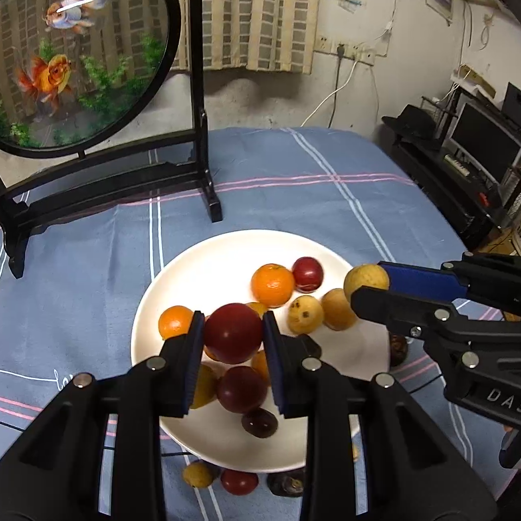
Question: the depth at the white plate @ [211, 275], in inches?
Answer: ~10.9 inches

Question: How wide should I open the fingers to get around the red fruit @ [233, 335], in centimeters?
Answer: ~2.9 centimeters

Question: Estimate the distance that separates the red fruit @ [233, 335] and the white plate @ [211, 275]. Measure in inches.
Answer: ~6.7 inches

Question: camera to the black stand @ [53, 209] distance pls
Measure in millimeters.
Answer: ~314 millimeters

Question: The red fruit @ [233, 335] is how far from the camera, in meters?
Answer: ~0.109 meters

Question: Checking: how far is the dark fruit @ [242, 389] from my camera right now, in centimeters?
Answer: ~16.9 centimeters

